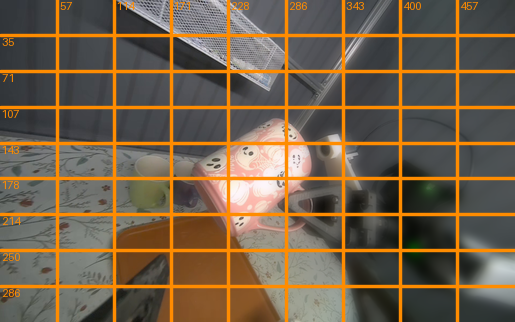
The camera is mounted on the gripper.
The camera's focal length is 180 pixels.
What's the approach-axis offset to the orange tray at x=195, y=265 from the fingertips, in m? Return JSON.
{"result_m": 0.205}

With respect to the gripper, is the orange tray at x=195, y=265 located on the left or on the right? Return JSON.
{"result": "left"}

